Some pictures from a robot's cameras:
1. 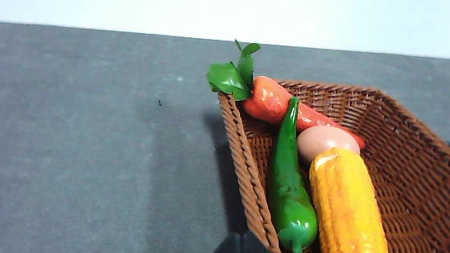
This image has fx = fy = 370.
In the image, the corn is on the right.
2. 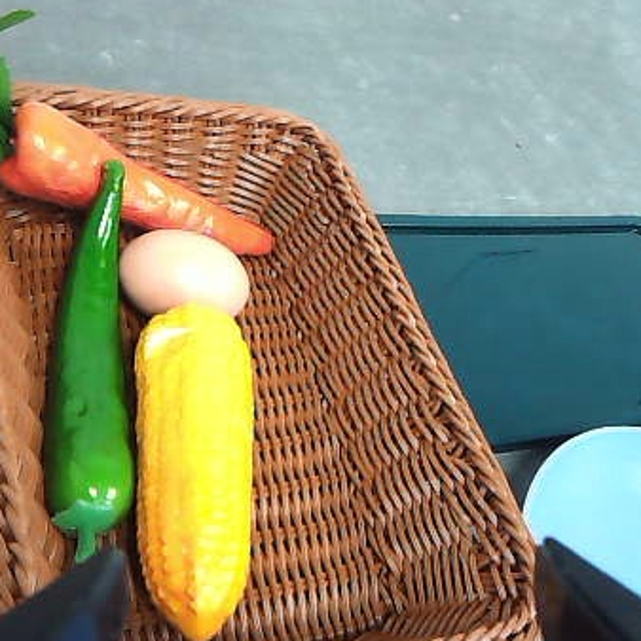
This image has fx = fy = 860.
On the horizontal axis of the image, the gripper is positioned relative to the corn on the right.
